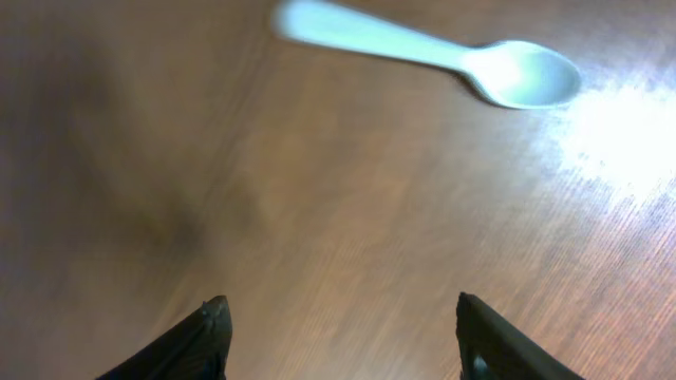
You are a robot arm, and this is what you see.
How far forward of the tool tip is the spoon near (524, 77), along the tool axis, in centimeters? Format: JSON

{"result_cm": 12.2}

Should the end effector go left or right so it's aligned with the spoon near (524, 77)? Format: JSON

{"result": "right"}

